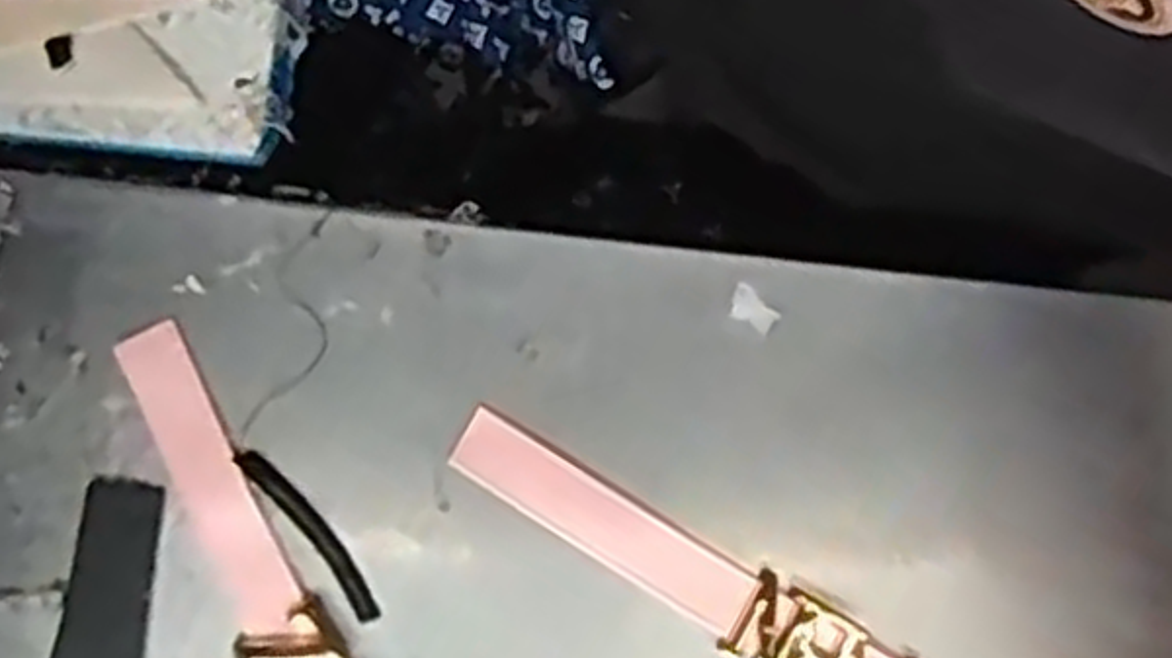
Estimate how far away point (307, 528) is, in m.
0.413
